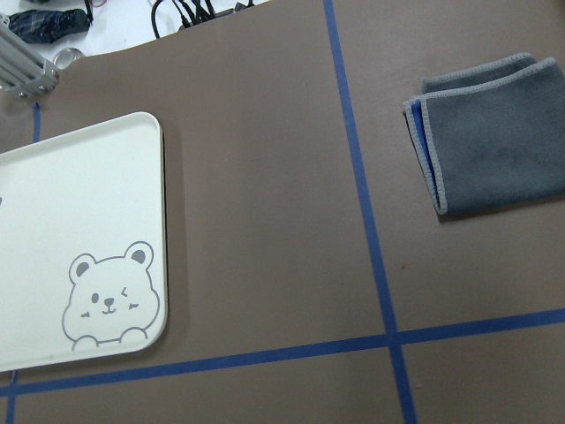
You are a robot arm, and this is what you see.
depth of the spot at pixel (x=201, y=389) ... 14.4in
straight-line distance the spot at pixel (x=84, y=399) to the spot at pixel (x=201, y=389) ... 4.9in
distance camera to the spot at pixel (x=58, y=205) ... 18.9in
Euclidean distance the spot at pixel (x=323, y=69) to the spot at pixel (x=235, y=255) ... 8.6in
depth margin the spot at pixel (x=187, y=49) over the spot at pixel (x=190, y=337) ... 4.6in
